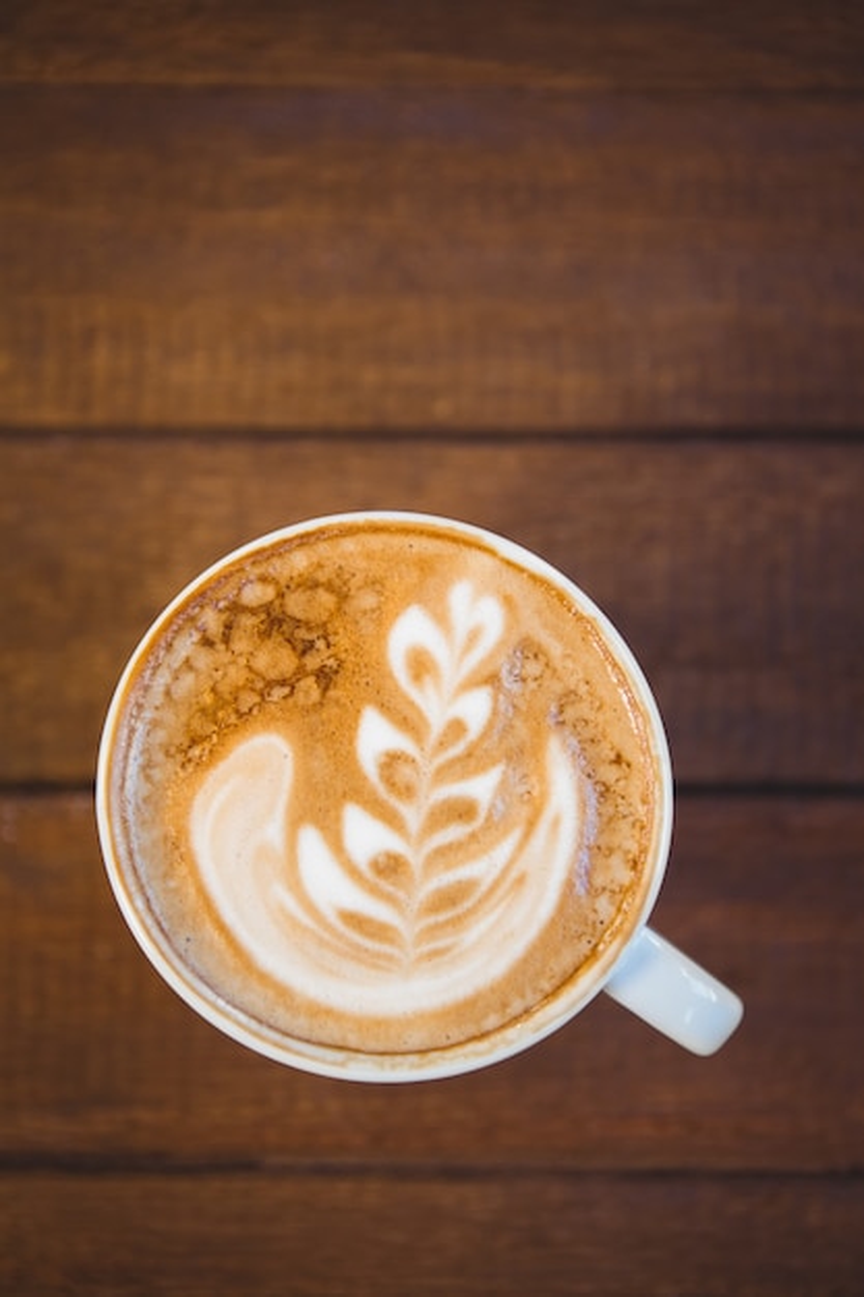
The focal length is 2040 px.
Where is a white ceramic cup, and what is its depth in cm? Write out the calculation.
Location: (612, 972)
Edge pixels: (108, 730), (736, 1022)
Size in pixels = sqrt((736 - 108)^2 + (1022 - 730)^2) = 693 px
Physical size ≈ 11.9 cm
Depth = focal length * physical size / size in pixels = 2040 * 11.9 / 693 = 35.0 cm
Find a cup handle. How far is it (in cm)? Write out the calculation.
Location: (674, 995)
Edge pixels: (624, 956), (730, 1034)
Size in pixels = sqrt((730 - 624)^2 + (1034 - 956)^2) = 132 px
Physical size ≈ 2.3 cm
Depth = focal length * physical size / size in pixels = 2040 * 2.3 / 132 = 35.5 cm
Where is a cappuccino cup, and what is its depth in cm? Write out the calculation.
Location: (396, 804)
Edge pixels: (141, 643), (732, 1028)
Size in pixels = sqrt((732 - 141)^2 + (1028 - 643)^2) = 705 px
Physical size ≈ 12.1 cm
Depth = focal length * physical size / size in pixels = 2040 * 12.1 / 705 = 35.0 cm
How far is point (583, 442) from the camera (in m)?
0.40
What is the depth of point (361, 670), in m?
0.35
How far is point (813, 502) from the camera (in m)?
0.40
